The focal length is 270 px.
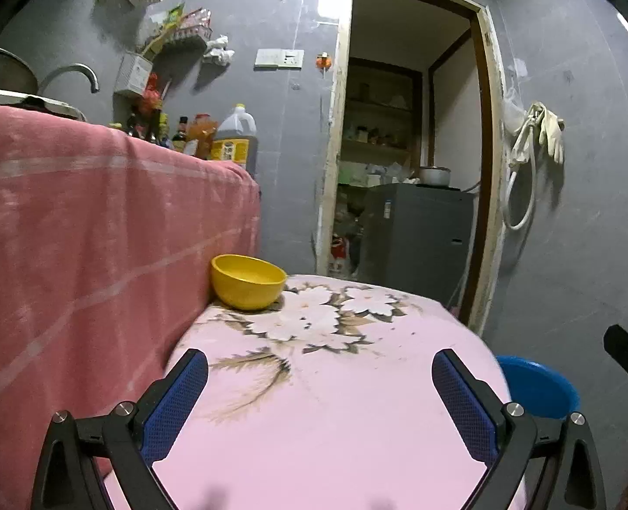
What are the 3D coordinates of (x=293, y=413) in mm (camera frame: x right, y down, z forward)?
(-19, 147, 217)

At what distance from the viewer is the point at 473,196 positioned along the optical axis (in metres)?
1.268

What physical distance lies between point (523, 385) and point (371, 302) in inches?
17.26

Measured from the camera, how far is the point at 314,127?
32.73 inches

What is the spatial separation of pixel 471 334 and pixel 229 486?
41.2 cm

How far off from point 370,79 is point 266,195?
1.836 meters

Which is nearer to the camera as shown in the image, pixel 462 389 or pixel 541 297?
pixel 462 389

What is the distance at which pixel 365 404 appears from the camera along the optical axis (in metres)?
0.231

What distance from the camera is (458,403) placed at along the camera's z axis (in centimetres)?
7.7

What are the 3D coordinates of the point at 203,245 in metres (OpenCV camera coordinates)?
(-0.172, -0.017, 0.395)

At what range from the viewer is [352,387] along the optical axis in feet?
0.836

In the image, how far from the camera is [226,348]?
0.298 m

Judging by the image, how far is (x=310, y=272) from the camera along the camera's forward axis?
0.913 m

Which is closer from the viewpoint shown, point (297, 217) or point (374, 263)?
point (297, 217)

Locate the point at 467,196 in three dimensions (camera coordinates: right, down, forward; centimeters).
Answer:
(82.8, -33.0, 126.2)

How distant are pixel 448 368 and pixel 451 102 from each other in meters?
2.023

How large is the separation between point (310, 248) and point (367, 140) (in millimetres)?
1549

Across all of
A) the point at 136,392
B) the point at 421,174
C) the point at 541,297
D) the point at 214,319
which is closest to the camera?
the point at 136,392

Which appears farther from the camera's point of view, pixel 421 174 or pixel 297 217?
pixel 421 174

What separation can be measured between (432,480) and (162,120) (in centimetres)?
108.5

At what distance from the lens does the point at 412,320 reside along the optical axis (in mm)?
423

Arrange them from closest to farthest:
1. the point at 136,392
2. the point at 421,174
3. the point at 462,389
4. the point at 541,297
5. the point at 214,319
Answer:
the point at 462,389 → the point at 136,392 → the point at 214,319 → the point at 541,297 → the point at 421,174

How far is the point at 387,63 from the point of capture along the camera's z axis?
186.6cm
